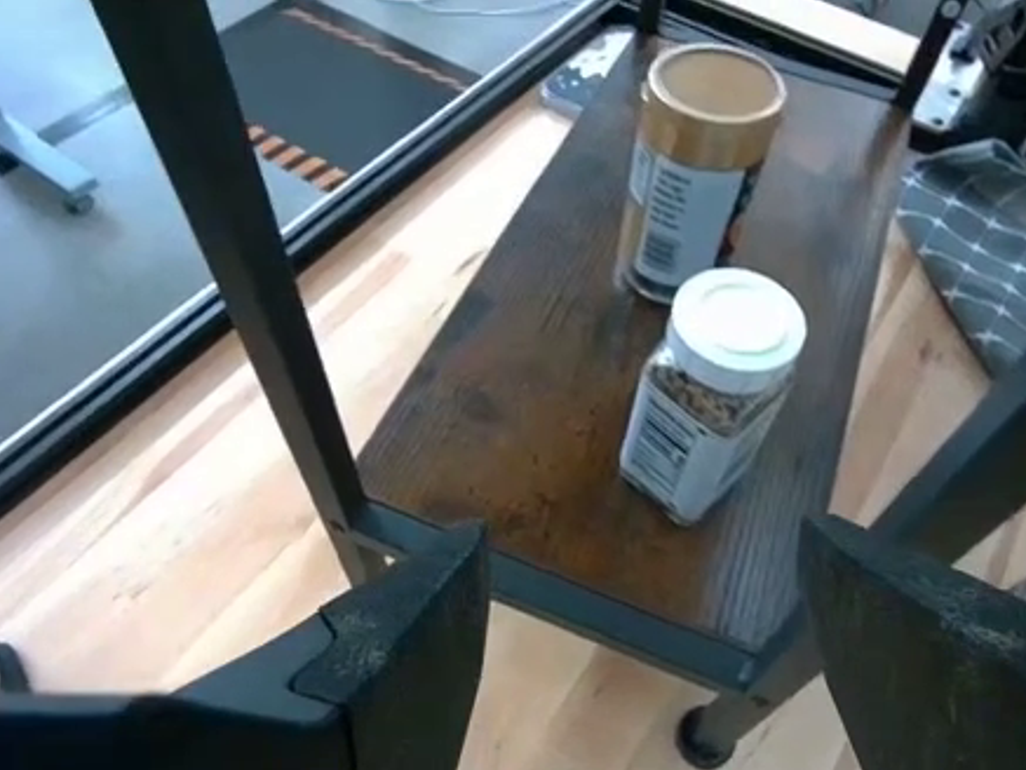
Input: Could you tell me how long the tan-lidded jar at (x=698, y=163) is in the real world (inches)? A rough figure will do. Return JSON.
Output: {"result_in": 5}
Input: narrower than 3 inches, the tan-lidded jar at (x=698, y=163)? Return JSON.
Output: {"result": true}
Input: Tell me the distance from the camera to the white-capped jar at (x=717, y=393). (Unit: inches) A rough figure will do. Return JSON.
Output: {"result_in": 11}
